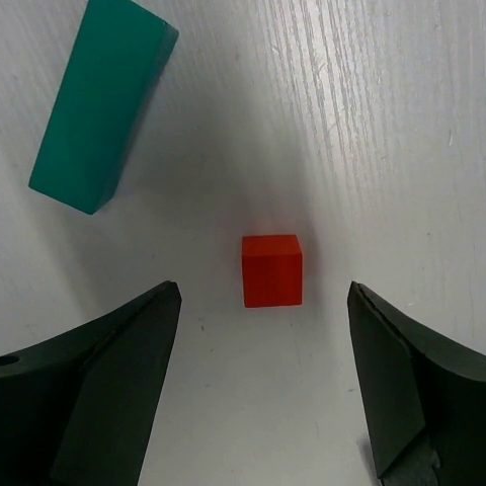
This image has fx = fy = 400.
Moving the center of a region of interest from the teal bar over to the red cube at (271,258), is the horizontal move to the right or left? right
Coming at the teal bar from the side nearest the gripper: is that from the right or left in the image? right
